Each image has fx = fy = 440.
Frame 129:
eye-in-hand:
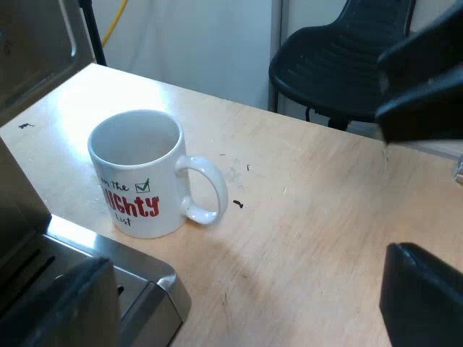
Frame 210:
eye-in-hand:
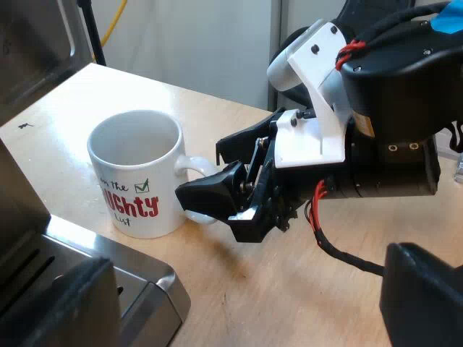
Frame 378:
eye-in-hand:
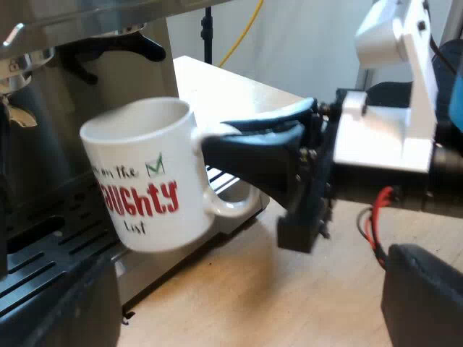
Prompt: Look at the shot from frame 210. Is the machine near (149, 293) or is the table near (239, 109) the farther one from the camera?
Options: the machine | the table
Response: the table

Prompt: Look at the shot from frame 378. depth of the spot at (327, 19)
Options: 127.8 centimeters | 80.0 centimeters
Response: 127.8 centimeters

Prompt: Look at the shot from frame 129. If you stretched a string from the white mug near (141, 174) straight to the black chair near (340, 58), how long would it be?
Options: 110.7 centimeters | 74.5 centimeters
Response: 74.5 centimeters

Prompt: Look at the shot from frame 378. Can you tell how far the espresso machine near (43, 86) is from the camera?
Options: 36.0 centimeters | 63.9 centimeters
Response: 36.0 centimeters

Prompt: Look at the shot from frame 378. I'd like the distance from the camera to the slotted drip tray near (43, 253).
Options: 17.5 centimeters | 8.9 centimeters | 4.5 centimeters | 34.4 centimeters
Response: 34.4 centimeters

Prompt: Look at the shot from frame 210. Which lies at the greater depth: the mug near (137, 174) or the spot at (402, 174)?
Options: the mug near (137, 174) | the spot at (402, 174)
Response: the mug near (137, 174)

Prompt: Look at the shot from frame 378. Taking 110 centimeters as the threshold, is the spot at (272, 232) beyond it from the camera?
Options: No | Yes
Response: No

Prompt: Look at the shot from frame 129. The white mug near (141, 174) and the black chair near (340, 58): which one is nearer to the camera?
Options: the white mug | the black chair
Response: the white mug

